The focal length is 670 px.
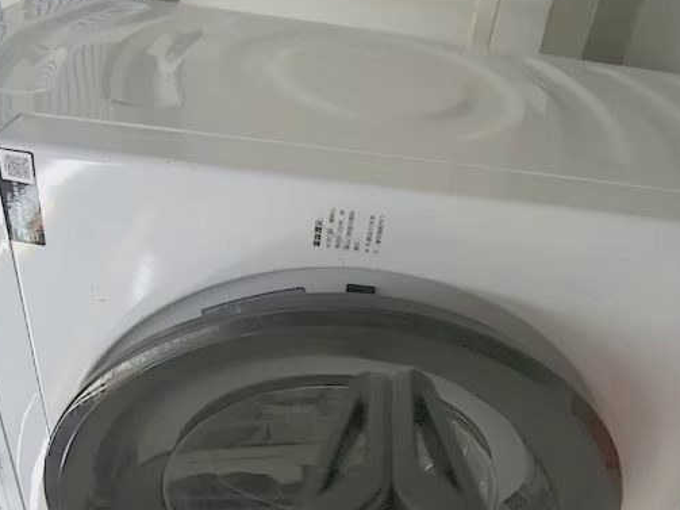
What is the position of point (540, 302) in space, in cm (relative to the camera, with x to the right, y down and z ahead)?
(14.1, 3.4, 46.6)

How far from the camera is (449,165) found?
0.461m

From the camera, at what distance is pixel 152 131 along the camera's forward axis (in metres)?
0.453

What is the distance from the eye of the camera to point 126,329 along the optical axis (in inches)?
19.23

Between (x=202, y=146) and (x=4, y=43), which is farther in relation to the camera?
(x=4, y=43)

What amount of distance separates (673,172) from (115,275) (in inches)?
16.28

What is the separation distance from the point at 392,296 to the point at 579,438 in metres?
0.183

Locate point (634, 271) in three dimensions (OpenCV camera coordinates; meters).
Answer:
(0.202, 0.012, 0.453)

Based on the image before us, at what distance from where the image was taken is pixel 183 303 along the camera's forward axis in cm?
47.2

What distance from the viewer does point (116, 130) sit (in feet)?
1.481

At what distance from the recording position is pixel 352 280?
0.452 meters

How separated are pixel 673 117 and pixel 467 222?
1.091ft

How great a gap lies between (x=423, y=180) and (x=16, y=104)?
11.00 inches

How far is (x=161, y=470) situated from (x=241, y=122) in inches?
11.43

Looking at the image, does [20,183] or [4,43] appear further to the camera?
[4,43]

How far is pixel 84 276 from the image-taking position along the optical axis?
18.37 inches

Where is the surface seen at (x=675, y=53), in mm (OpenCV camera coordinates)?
(482, -289, 976)

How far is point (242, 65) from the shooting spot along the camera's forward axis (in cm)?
61.7

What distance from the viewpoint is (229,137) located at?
1.508 feet

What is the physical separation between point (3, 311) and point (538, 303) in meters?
0.385
